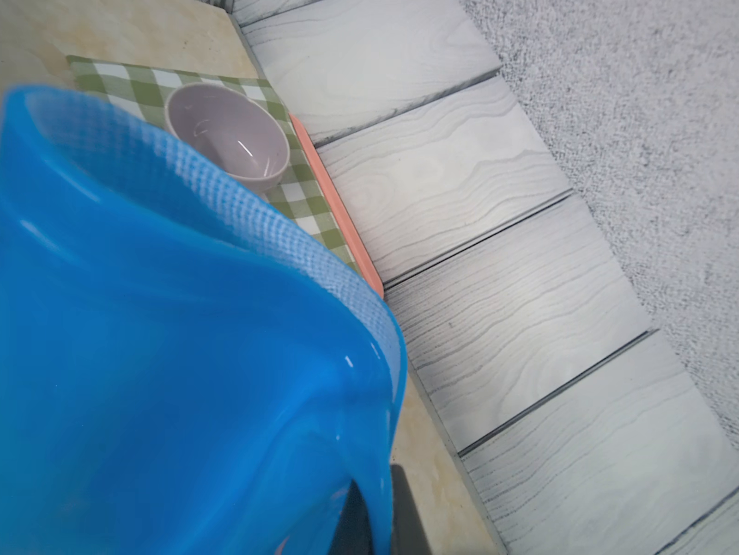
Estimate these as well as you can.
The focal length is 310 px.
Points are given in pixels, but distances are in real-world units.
Q1. dist the point at (387, 504) to the point at (298, 192)?
A1. 36.6 cm

Q2. What's the as-the-crow-flies distance from the point at (653, 174) to the point at (703, 252)?
A2. 9.2 cm

Q3. What distance is there between the point at (451, 527) and the point at (728, 138)?
A3. 43.6 cm

Q4. what is distance of the point at (298, 192) to the camera
A4. 39.0 cm

Q5. Relative to the camera, is the point at (653, 174) farther off than the point at (728, 138)? True or false?
A5. true

Q6. Quick one: depth of the point at (451, 527)?
A6. 33.6 cm

